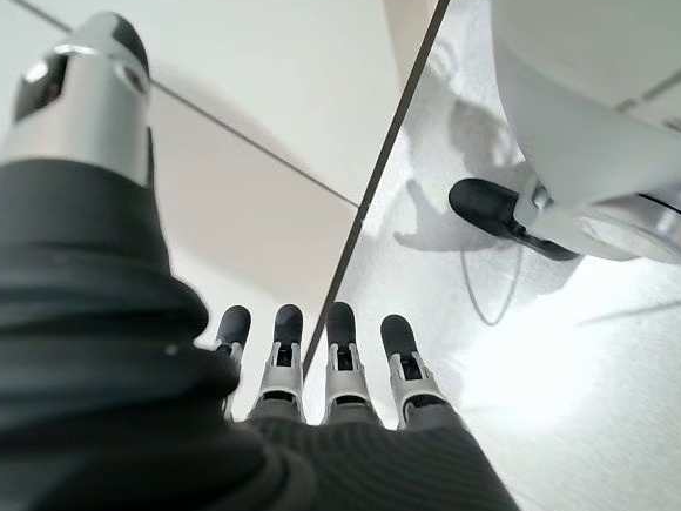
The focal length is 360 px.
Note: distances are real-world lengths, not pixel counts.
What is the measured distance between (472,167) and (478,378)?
311 millimetres

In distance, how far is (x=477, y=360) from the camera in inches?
21.81

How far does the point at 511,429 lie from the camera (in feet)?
1.76

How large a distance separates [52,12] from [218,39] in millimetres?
110

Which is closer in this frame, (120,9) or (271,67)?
(120,9)

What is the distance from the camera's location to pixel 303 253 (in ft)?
1.55

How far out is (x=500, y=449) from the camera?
53.7cm

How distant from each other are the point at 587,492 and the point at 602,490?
0.02 m

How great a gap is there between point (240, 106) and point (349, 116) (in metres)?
0.19

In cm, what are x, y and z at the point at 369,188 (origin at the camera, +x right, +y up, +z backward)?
(4.5, 10.8, -59.4)

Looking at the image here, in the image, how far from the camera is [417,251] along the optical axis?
0.59m

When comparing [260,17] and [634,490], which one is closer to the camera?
[260,17]

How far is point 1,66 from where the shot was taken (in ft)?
0.54

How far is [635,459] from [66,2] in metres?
0.72

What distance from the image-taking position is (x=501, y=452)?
0.54 meters

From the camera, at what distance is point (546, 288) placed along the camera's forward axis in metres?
0.55

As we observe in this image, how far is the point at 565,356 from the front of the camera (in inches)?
21.14

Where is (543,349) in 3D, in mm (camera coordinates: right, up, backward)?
(271, -127, -541)

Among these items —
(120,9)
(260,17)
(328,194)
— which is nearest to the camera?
(120,9)

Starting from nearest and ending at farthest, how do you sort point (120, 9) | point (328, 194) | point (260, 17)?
1. point (120, 9)
2. point (260, 17)
3. point (328, 194)

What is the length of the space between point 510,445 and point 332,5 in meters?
0.58

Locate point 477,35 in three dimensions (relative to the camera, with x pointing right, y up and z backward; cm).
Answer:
(21.4, 35.0, -60.8)

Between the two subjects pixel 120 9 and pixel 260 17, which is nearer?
pixel 120 9
